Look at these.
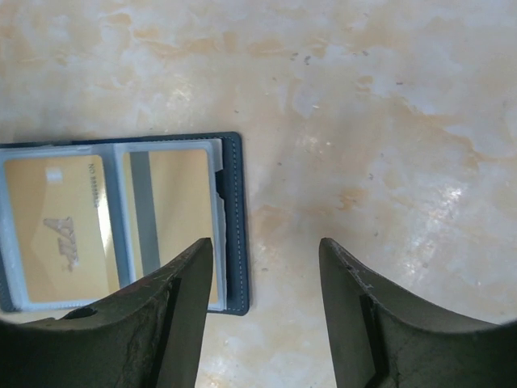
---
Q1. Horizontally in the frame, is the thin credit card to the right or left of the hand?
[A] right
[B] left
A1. [B]

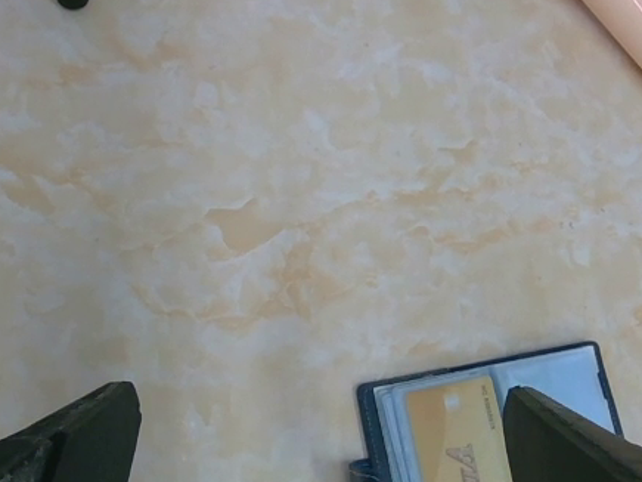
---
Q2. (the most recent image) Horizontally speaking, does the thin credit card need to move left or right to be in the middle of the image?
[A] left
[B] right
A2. [A]

